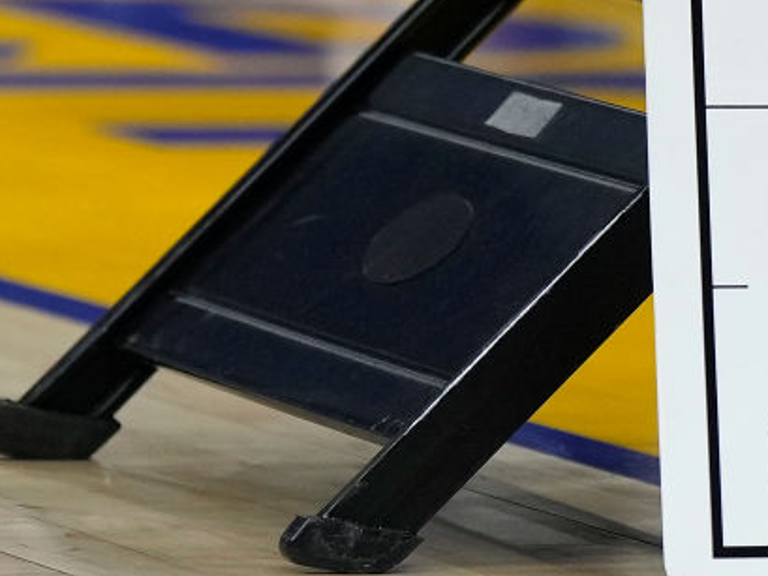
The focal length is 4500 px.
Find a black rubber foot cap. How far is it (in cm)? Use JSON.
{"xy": [346, 545], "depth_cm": 157.2}
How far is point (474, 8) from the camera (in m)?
1.74
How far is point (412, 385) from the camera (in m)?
1.60
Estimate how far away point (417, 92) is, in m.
1.72
